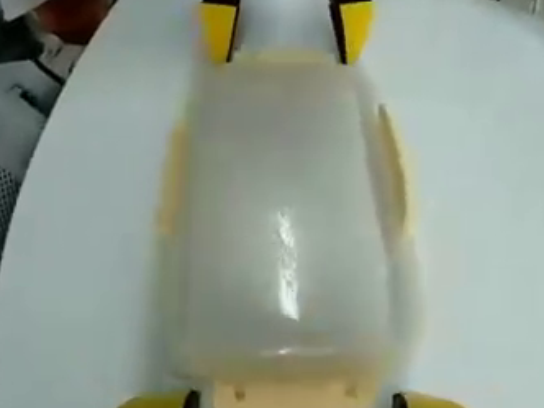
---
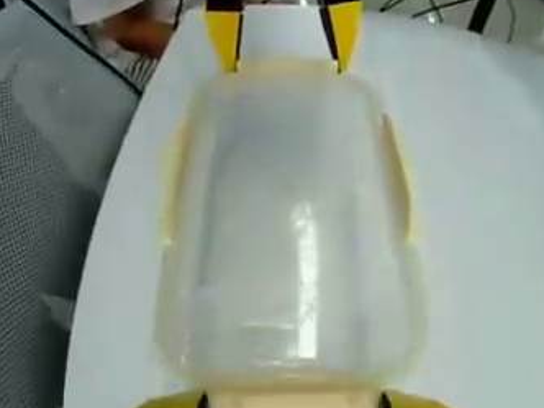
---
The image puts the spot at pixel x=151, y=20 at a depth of 582 mm.
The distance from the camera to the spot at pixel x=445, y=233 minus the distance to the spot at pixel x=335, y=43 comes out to 54 mm.
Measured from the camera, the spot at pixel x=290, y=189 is 228 mm away.
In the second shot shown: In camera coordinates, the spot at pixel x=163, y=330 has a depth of 210 mm.
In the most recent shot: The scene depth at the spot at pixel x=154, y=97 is 341 mm.
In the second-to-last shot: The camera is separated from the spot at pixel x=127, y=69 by 224 mm.
